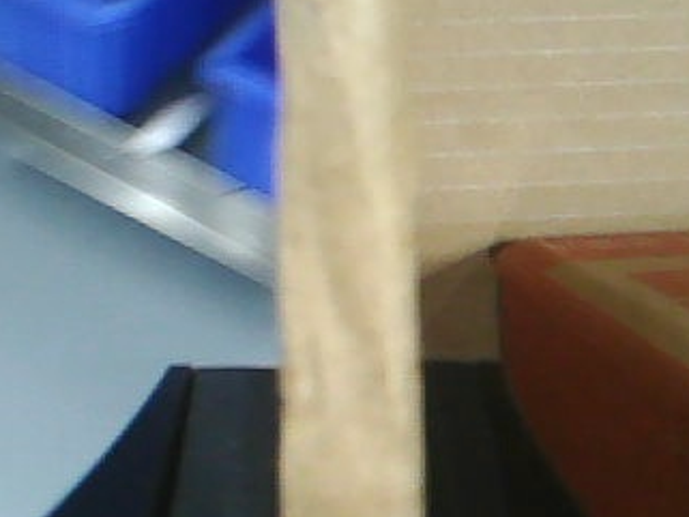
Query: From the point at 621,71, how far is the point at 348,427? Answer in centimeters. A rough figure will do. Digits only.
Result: 21
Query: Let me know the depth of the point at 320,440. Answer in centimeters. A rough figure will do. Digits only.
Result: 7
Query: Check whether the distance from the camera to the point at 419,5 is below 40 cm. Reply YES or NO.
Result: YES
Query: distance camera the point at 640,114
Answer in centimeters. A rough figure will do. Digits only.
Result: 27
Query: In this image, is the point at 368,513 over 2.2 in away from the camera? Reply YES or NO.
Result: YES
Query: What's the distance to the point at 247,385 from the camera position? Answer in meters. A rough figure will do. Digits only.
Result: 0.10
